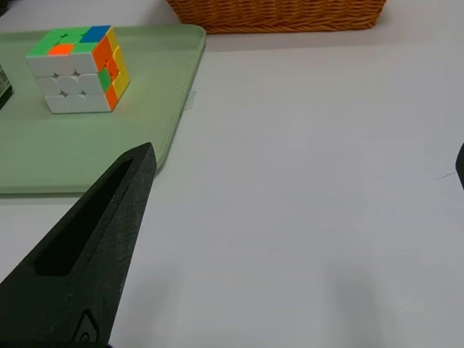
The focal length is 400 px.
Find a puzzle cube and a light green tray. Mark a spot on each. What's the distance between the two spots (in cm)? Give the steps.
Puzzle cube: at (76, 57), depth ≈ 31.1 cm
Light green tray: at (21, 150), depth ≈ 30.8 cm
Offset across the image ≈ 8.4 cm
Depth offset = 31.1 - 30.8 = 0.3 cm
Straight-line distance = √(offset across the image² + depth offset²) = √(8.4² + 0.3²) = 8.4 cm
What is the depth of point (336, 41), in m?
0.428
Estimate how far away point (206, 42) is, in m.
0.443
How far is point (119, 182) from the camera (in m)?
0.102
